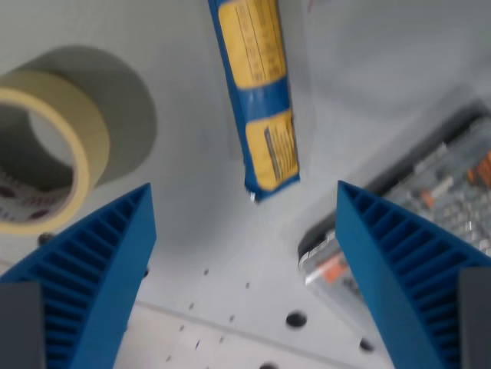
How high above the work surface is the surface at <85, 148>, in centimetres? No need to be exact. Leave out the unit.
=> 5
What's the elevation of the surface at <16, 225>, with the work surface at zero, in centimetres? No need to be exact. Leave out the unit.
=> 5
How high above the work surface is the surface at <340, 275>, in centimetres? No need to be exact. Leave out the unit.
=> 2
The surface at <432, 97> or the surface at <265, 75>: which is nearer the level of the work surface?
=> surface at <432, 97>
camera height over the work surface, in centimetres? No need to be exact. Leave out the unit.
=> 32
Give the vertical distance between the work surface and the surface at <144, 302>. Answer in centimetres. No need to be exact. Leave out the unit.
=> 0
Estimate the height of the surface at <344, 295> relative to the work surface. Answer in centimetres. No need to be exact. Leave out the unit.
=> 2
